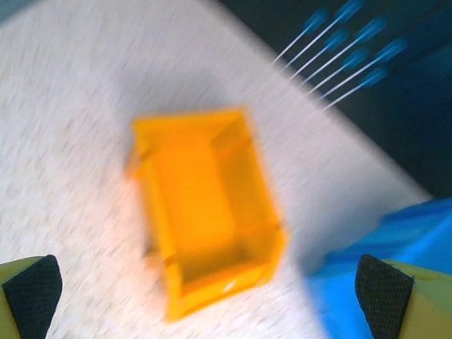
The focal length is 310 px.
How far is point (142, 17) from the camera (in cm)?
40.5
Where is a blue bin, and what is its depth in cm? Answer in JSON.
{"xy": [398, 240], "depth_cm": 35.0}
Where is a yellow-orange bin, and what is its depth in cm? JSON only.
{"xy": [205, 208], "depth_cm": 35.4}
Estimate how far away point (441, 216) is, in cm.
36.6
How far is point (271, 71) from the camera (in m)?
0.469
